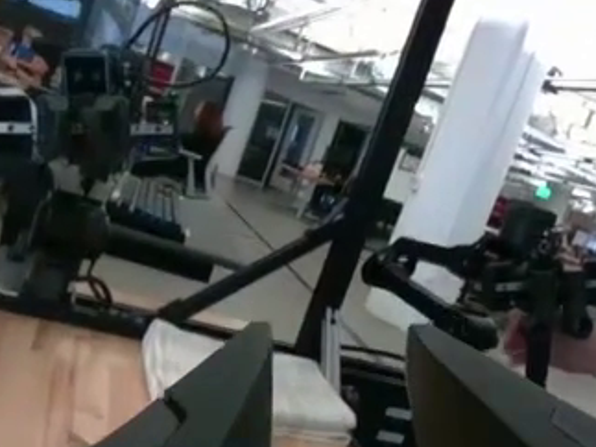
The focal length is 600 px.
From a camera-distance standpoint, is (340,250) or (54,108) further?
(340,250)

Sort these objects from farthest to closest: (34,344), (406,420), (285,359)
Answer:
1. (406,420)
2. (285,359)
3. (34,344)

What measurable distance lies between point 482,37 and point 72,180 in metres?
4.05

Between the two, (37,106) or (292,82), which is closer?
(37,106)

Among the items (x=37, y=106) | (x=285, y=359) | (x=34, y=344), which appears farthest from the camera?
(x=285, y=359)

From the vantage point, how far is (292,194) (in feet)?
17.89

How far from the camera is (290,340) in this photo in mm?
903

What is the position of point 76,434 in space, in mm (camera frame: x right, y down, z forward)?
(-202, 193, 533)

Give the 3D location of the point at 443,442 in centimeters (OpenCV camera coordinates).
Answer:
(2.1, 3.2, 8.6)

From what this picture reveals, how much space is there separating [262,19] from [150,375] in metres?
5.40

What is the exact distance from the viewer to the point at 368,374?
928mm

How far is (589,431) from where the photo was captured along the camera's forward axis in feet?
0.22

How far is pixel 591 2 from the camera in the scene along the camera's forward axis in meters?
4.54

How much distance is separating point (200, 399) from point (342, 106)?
5574 millimetres

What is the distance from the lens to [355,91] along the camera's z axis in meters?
5.58

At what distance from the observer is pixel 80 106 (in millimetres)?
597

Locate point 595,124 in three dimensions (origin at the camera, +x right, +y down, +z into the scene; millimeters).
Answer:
(2637, -874, 5368)

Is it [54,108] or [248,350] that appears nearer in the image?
[248,350]

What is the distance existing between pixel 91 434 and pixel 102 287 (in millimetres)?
287

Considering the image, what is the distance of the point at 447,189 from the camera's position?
433.4 centimetres

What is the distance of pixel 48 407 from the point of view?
0.56 metres

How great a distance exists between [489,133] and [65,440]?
4.10 metres

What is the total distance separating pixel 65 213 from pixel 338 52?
5148mm
